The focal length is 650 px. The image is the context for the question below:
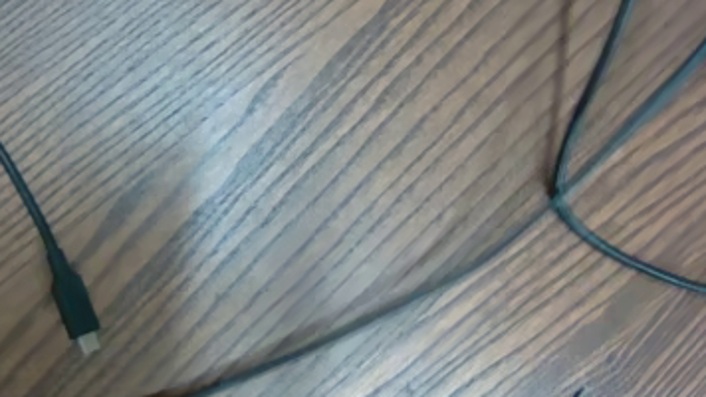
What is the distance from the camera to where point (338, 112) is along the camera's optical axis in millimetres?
273

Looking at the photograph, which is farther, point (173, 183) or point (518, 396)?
point (518, 396)

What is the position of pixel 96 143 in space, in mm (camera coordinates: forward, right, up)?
(244, -102, 22)

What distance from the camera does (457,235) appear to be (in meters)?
0.29

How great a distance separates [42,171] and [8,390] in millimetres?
87

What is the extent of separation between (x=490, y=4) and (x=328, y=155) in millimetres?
98

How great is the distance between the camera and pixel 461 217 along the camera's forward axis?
0.950 feet

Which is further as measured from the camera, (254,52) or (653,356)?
(653,356)

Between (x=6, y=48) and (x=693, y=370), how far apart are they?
13.17 inches

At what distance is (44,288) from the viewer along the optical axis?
23.8cm

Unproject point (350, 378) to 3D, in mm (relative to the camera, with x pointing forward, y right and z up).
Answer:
(276, -2, -76)

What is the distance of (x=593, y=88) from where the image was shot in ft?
1.01

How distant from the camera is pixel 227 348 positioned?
0.26m

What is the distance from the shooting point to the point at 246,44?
10.28 inches

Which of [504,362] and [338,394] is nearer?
[338,394]

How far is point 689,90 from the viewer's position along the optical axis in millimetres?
322

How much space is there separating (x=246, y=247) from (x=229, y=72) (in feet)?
0.23

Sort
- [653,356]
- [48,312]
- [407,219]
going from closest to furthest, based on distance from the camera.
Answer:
[48,312] → [407,219] → [653,356]

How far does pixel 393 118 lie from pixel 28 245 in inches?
6.23

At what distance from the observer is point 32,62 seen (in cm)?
23.6

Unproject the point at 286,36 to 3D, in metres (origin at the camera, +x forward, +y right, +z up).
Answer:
(0.266, -0.028, 0.067)

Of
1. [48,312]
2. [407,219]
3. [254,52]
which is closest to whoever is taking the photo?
[48,312]

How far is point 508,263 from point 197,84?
15.5 centimetres
